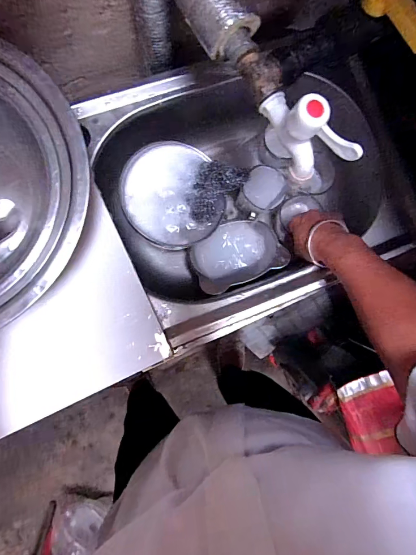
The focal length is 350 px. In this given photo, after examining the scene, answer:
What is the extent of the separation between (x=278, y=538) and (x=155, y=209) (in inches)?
16.54

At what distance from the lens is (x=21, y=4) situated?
0.388 meters

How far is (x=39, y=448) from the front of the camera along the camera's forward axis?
45.79 inches

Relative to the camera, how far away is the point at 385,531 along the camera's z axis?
0.641 feet

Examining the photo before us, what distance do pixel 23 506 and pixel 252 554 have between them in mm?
1321

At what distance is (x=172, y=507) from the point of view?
230 mm

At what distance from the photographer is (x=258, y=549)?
19.4 centimetres

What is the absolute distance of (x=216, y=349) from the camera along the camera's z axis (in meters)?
1.160

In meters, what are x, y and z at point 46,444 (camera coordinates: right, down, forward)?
(-0.518, 0.537, 1.162)

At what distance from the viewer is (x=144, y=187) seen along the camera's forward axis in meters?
0.516

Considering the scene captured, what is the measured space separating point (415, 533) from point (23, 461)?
1292 millimetres

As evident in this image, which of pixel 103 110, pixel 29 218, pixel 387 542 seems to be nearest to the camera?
pixel 387 542

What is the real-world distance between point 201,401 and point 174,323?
29.57 inches

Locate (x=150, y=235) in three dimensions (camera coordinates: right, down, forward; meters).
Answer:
(-0.083, -0.062, 0.511)

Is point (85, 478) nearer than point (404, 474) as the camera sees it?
No

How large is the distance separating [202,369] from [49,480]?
60.6cm

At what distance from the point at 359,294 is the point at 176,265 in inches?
12.31

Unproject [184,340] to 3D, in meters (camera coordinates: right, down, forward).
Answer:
(-0.030, 0.082, 0.460)

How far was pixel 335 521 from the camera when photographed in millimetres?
205

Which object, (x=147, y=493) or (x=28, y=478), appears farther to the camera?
(x=28, y=478)

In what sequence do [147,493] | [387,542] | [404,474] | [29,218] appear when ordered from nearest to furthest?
[387,542] < [404,474] < [147,493] < [29,218]

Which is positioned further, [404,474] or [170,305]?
[170,305]

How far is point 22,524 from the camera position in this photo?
3.903 feet
